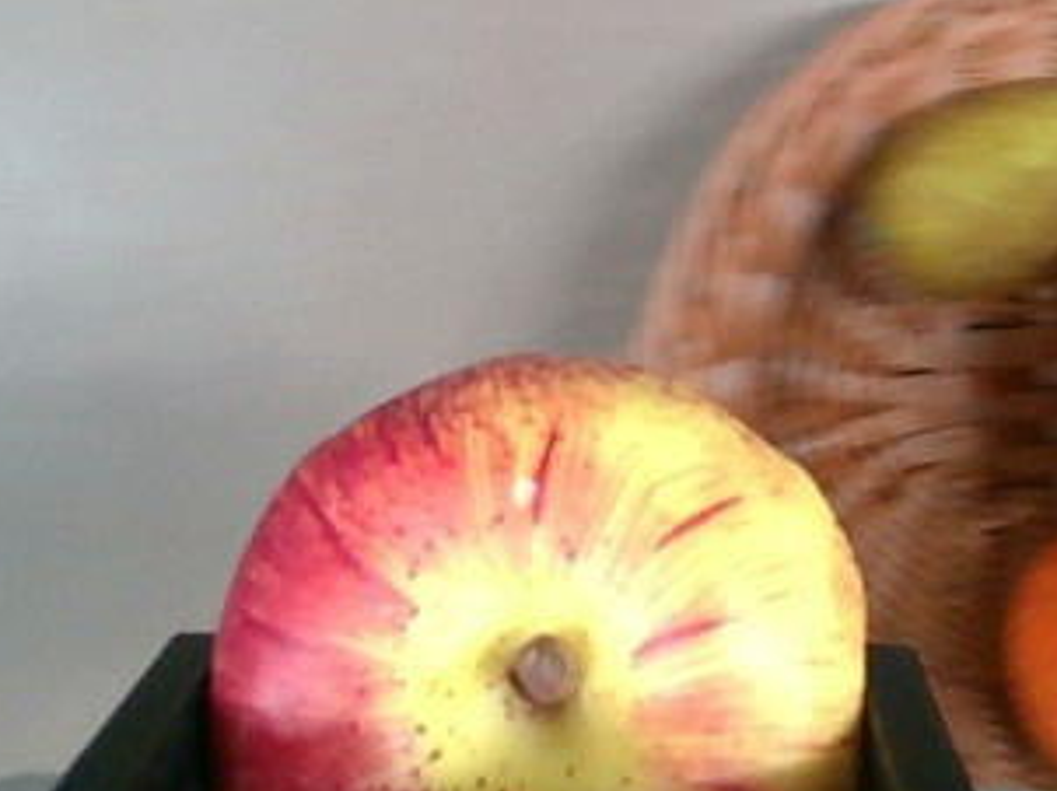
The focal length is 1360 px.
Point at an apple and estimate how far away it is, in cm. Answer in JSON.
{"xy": [540, 638], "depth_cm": 13.0}
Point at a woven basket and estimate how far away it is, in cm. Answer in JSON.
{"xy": [939, 418], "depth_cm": 36.8}
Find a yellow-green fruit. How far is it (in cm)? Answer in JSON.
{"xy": [985, 190], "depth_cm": 31.9}
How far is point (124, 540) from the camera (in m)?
0.386
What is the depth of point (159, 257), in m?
0.383
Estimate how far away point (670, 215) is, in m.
0.384
